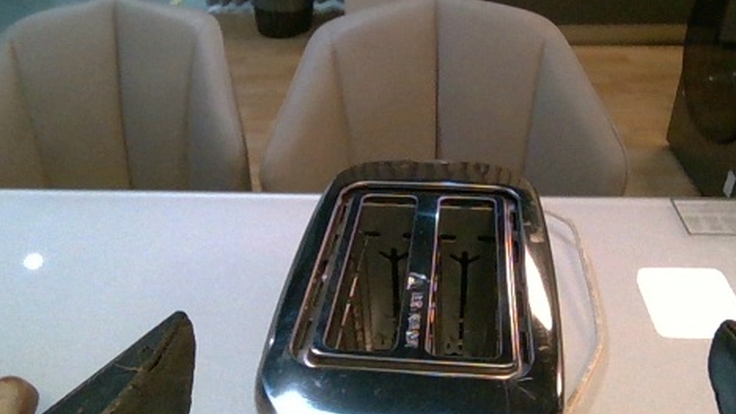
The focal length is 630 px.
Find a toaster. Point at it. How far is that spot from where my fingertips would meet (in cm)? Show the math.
Where the fingertips would meet: at (448, 338), depth ~ 10.0 cm
Toaster: at (411, 372), depth ~ 29.9 cm
Ahead = object depth - fingertip depth = 29.9 - 10.0 = 19.9 cm
Right of the fingertips ~ -0.2 cm
Down from the fingertips ~ 6.1 cm
Straight-line distance = sqrt(ahead**2 + right**2 + down**2) = sqrt(19.9**2 + (-0.2)**2 + 6.1**2) = 20.8 cm
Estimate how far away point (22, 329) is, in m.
0.598
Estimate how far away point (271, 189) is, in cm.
83.3
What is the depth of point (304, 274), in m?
0.369
